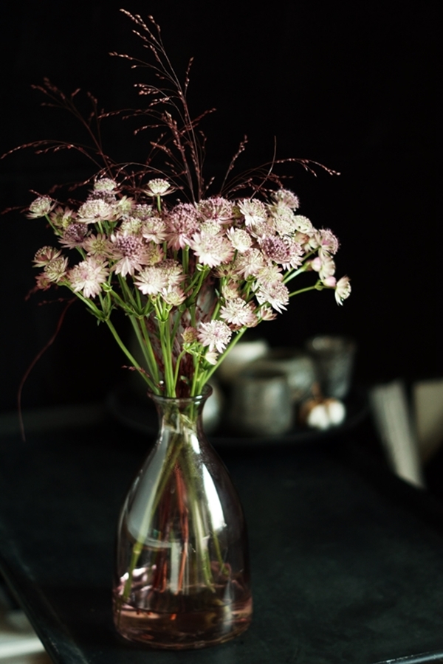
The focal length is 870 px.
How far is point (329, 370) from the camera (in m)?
1.435
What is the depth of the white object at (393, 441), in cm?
168.8
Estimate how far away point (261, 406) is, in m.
1.293
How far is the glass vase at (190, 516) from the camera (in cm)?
79.6
